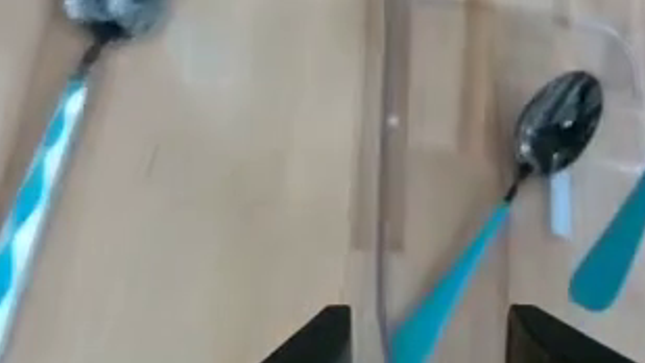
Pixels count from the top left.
Is the spot at pixel (312, 213) nearer than 70 cm to the camera or not?
A. Yes B. No

A

Can you tell how far the spot at pixel (170, 280) is from the camera?
A. 15.3 cm B. 8.5 cm C. 27.7 cm D. 4.7 cm

C

Roughly how far is the spot at pixel (26, 190) from the spot at pixel (485, 251) in the actual scene?
A. 10.3 cm B. 19.1 cm

B

What's the z-distance of the spot at pixel (72, 94) from the camera?
A. 29.0 cm B. 50.3 cm

A

